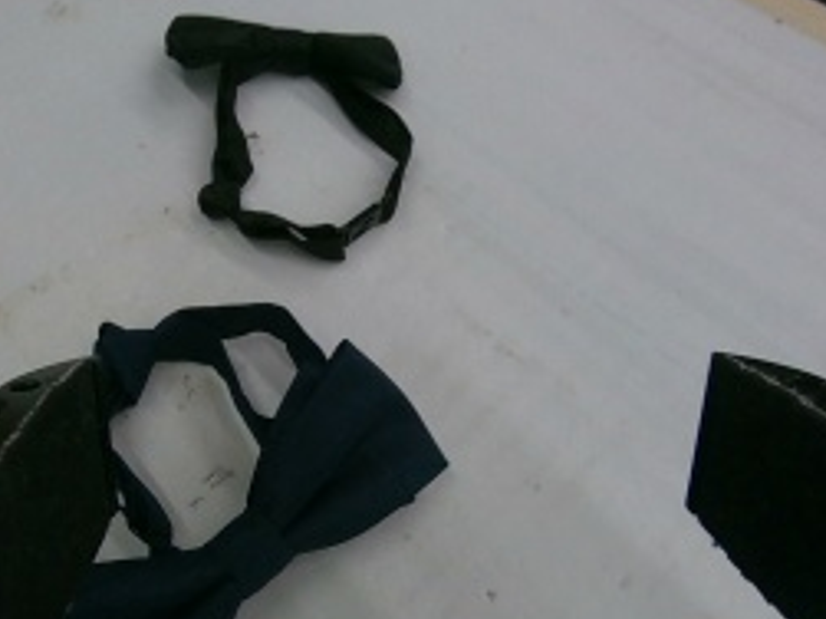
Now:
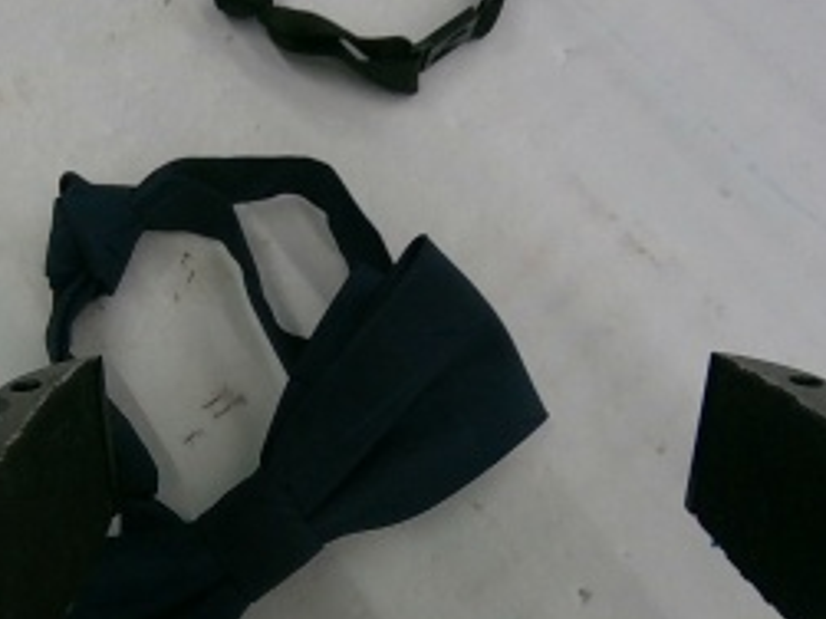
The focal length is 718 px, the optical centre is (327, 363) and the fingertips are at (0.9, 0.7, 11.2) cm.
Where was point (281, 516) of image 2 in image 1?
[262, 533]
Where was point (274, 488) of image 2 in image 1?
[257, 514]
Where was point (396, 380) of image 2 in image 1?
[336, 438]
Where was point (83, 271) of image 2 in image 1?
[117, 386]
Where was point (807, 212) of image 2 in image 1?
[624, 321]
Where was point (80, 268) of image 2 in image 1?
[112, 387]
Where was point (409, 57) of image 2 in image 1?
[336, 236]
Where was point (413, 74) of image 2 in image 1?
[340, 247]
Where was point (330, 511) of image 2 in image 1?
[296, 530]
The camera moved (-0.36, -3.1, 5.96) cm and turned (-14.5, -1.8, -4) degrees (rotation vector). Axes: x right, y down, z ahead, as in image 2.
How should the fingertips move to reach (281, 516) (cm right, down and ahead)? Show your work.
Same point in image 1: (262, 533)
Lens distortion: small
Without the rotation = (262, 533) rotated by (14.5, 1.8, 4) degrees = (281, 344)
Shift in y = 344 - 516 = -172 px
Pixels from centre = 344 - 363 = -19 px
Depth = (focal length * move down - pixels from centre * move ahead) / shift = (718 * (-3.1) - (-19) * 5.96) / (-172) = (-2225.8 - (-113.24)) / (-172) = -2112.56 / (-172) = 12.3 cm
Right of the camera = (x - centre x) * depth / focal length = (281 - 327) * 12.3 / 718 = -0.8 cm
Down from the camera = (y - centre y) * depth / focal length = (516 - 363) * 12.3 / 718 = 2.6 cm
From the fingertips = (right, down, depth) - fingertips = (-0.8, 2.6, 12.3) - (0.9, 0.7, 11.2) = (-1.7, 1.9, 1.1) cm
If I closed now, would that point be between the fingertips? no
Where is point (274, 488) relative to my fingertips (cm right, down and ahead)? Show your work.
Same point in image 1: (257, 514)
Lens distortion: small
Without the rotation = (257, 514) rotated by (14.5, 1.8, 4) degrees = (277, 326)
Shift in y = 326 - 488 = -162 px
Pixels from centre = 326 - 363 = -37 px
Depth = (focal length * move down - pixels from centre * move ahead) / shift = (718 * (-3.1) - (-37) * 5.96) / (-162) = (-2225.8 - (-220.52)) / (-162) = -2005.28 / (-162) = 12.4 cm
Right of the camera = (x - centre x) * depth / focal length = (274 - 327) * 12.4 / 718 = -0.9 cm
Down from the camera = (y - centre y) * depth / focal length = (488 - 363) * 12.4 / 718 = 2.2 cm
From the fingertips = (right, down, depth) - fingertips = (-0.9, 2.2, 12.4) - (0.9, 0.7, 11.2) = (-1.8, 1.5, 1.2) cm
If I closed now, would that point be between the fingertips? no
